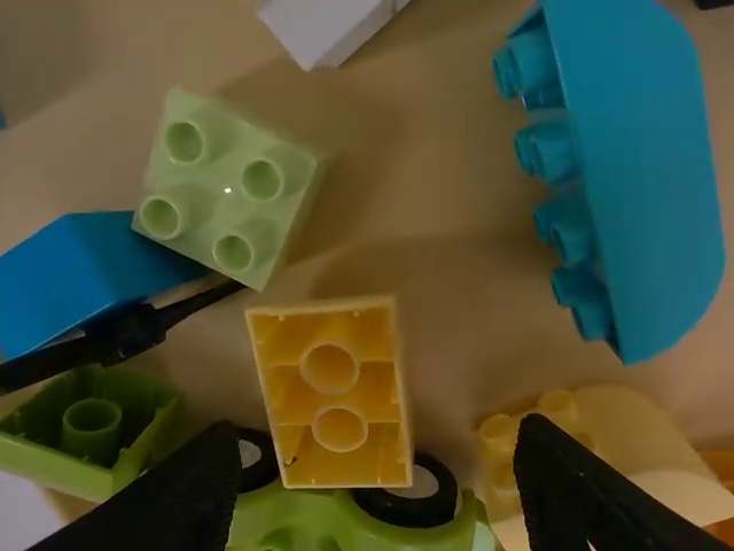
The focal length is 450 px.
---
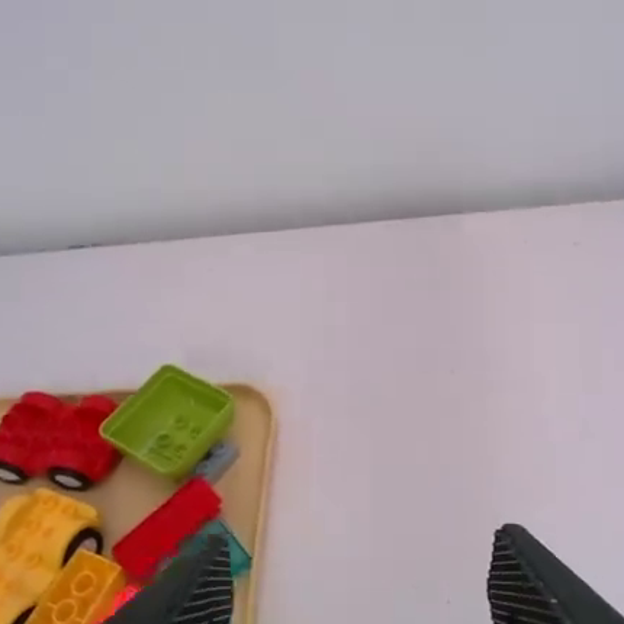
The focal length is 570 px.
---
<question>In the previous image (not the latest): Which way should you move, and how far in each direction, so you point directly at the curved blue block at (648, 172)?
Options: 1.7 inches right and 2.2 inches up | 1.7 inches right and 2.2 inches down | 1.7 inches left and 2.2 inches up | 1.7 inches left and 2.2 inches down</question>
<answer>1.7 inches right and 2.2 inches up</answer>
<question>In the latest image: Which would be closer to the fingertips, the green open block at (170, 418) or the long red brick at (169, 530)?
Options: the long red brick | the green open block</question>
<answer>the long red brick</answer>
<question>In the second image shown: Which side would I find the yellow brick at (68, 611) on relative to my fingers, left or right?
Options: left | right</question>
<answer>left</answer>
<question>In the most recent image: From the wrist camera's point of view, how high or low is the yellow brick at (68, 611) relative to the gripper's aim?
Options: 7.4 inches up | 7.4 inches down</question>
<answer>7.4 inches down</answer>
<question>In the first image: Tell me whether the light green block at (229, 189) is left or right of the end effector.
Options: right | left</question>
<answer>left</answer>
